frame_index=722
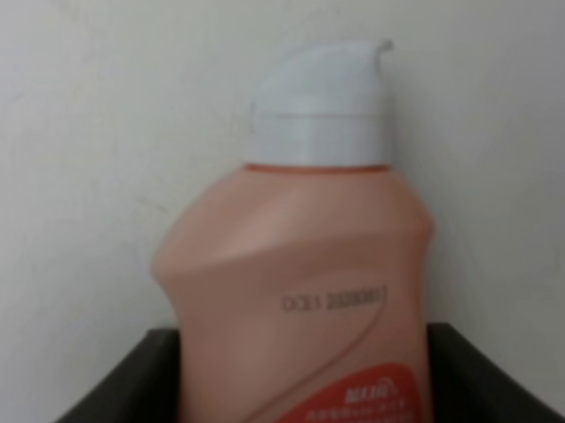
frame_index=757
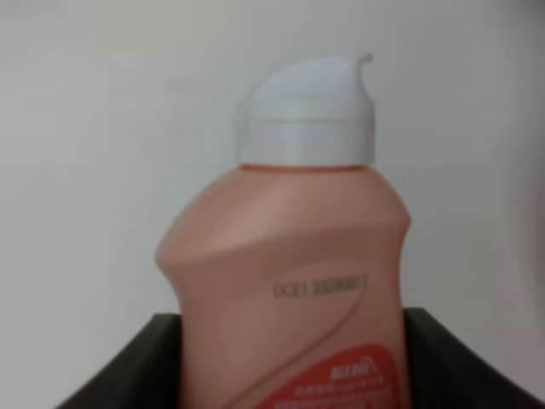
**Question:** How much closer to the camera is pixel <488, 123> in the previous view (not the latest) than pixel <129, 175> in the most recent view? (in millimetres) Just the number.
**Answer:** 100

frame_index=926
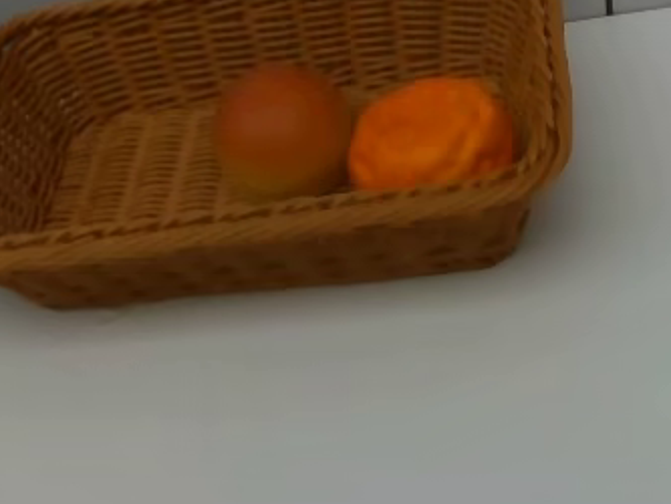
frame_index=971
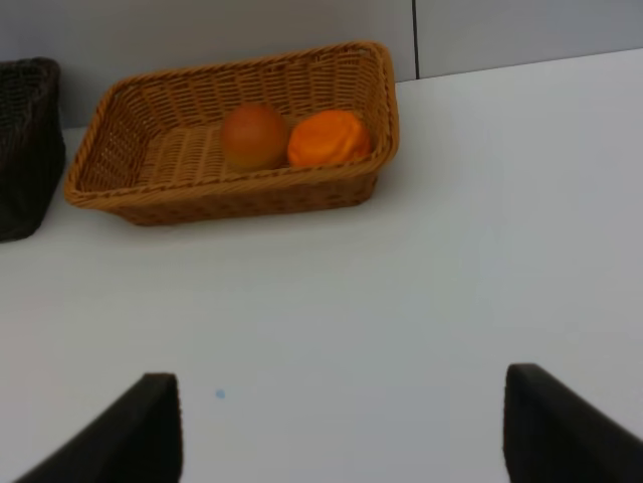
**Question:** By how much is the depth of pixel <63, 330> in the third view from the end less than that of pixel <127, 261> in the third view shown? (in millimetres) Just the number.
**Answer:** 282

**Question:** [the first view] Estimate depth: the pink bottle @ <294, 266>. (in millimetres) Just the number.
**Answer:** 100

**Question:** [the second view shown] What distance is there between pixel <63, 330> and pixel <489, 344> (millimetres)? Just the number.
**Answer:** 212

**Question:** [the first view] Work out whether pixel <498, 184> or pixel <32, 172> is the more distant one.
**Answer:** pixel <498, 184>

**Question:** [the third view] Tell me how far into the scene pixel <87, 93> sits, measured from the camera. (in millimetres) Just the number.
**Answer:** 672

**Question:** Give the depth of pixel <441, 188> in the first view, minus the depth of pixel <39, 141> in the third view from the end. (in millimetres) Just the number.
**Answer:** -92

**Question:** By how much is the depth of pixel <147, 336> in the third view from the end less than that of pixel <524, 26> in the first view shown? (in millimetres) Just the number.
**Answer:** 30

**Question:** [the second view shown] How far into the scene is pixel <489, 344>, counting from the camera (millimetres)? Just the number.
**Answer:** 269

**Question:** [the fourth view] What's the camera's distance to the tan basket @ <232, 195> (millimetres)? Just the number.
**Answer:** 510

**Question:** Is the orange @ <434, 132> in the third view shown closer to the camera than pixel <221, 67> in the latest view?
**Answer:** Yep.

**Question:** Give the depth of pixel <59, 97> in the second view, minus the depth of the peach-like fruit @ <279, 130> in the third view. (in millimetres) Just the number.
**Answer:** -330

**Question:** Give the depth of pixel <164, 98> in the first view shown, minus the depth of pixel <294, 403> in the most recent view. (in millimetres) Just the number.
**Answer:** -299

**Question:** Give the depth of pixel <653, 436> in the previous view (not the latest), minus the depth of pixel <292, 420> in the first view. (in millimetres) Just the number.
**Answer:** 356

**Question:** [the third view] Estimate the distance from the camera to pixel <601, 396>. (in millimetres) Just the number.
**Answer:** 476

